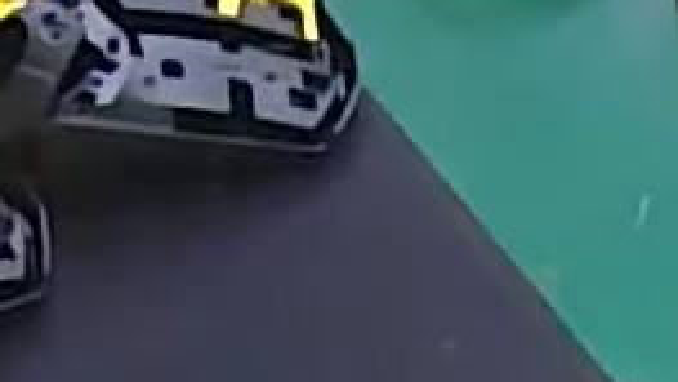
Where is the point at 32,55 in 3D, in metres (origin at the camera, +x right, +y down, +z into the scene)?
(-0.082, -0.036, 0.445)

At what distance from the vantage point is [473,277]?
0.417 meters

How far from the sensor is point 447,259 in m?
0.422

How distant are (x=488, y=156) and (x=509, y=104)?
0.026m

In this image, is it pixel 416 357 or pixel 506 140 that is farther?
pixel 506 140

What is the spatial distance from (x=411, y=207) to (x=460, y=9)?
0.393ft

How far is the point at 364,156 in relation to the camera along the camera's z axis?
0.456 meters

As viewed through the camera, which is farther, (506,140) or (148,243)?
(506,140)

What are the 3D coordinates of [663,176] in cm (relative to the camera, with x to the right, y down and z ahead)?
(9.5, -0.4, 46.6)

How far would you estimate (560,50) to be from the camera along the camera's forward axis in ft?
1.701

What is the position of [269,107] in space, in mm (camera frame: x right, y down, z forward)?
(-19, -23, 453)

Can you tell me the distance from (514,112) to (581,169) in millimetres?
35

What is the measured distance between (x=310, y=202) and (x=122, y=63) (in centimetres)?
6.3

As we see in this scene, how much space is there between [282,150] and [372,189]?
27 millimetres

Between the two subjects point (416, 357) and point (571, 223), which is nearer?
point (416, 357)

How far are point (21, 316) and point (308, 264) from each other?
0.074 metres

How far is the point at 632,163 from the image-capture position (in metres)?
0.471

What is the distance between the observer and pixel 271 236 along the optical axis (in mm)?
439

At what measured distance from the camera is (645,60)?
506mm

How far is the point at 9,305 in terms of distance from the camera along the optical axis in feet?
1.375

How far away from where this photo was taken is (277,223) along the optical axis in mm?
442
